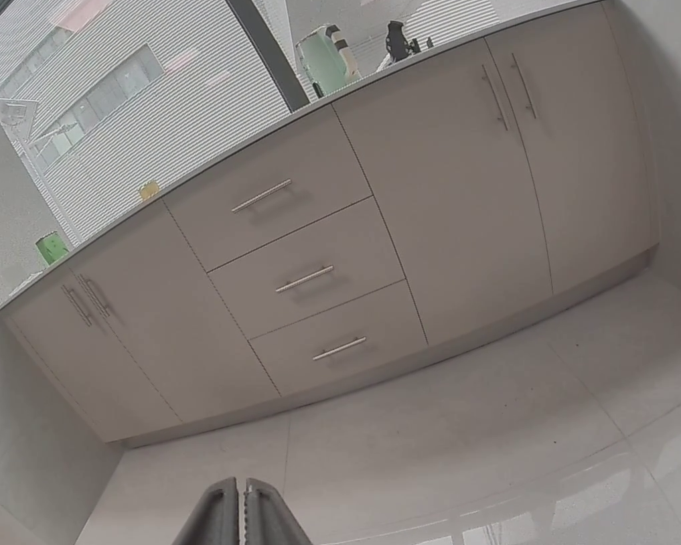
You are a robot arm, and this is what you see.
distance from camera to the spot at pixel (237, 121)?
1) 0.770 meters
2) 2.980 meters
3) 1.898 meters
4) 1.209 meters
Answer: 4
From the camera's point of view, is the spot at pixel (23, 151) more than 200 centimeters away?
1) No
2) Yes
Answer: 1
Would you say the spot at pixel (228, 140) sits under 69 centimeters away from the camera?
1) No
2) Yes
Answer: 1
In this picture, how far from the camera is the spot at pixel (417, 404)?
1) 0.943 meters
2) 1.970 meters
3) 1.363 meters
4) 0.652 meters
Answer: 1
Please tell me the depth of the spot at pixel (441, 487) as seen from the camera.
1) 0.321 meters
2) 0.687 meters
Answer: 2
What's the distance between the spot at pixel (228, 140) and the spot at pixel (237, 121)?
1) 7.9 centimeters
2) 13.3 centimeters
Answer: 1
